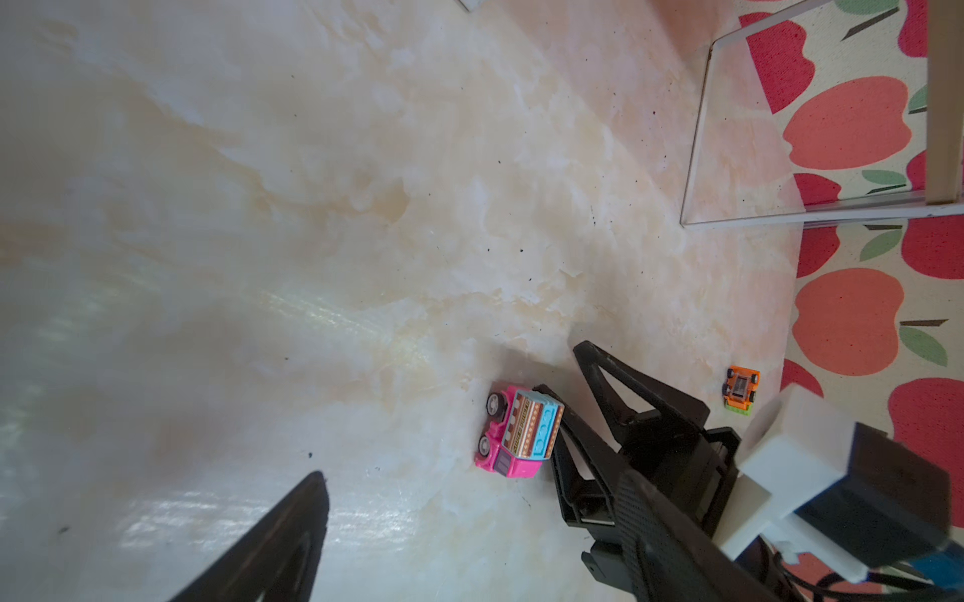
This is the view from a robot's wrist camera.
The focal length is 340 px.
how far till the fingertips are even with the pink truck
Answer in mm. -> Approx. 66 millimeters.
